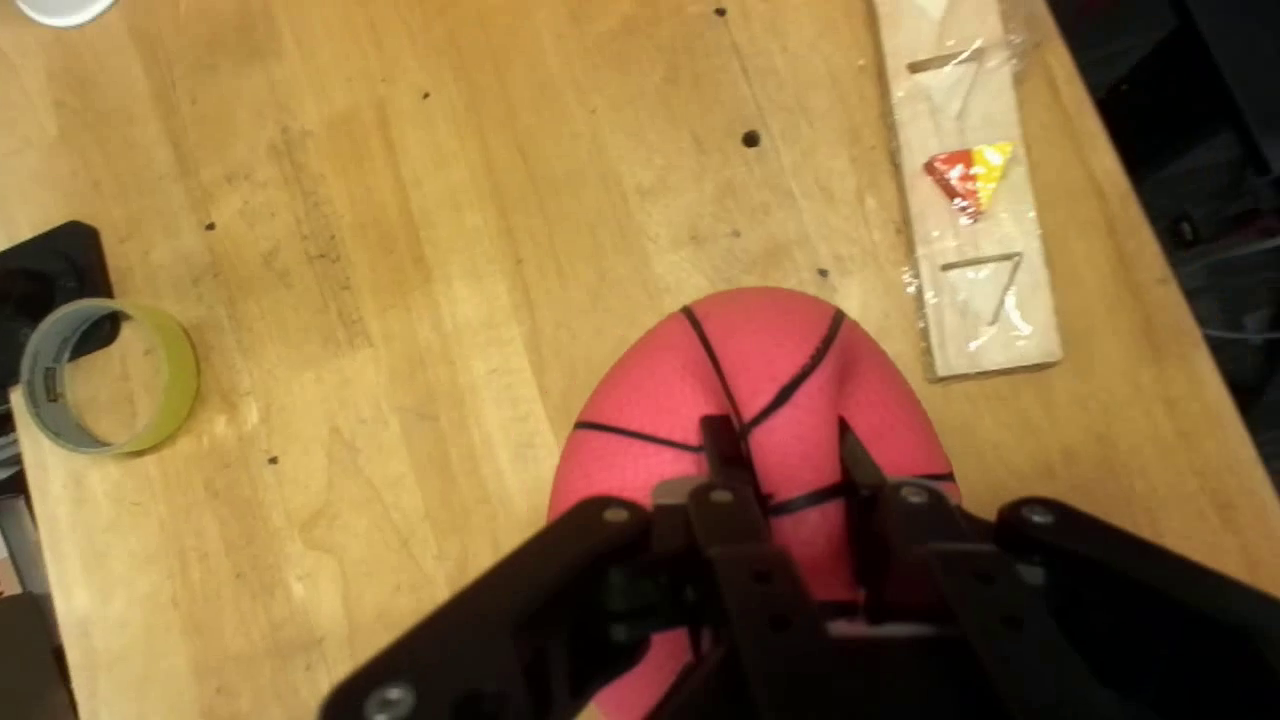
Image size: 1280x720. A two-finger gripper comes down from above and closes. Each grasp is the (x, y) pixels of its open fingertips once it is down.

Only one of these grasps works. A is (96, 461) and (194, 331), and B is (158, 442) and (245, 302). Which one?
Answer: A

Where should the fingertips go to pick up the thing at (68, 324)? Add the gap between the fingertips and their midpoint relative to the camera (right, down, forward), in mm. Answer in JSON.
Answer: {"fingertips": [[113, 460], [137, 298]], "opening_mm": 90, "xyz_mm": [-285, 8, 404]}

